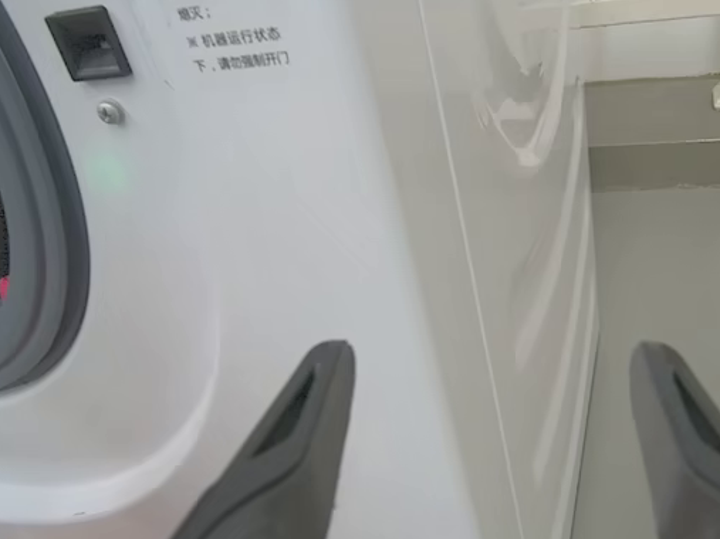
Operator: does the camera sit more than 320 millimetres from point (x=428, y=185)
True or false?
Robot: False
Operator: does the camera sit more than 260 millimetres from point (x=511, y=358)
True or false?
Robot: True
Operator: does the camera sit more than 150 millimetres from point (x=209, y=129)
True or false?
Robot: True
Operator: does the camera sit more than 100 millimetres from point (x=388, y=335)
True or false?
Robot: True
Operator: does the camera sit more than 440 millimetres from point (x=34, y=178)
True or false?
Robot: False
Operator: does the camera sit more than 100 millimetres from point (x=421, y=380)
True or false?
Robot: True
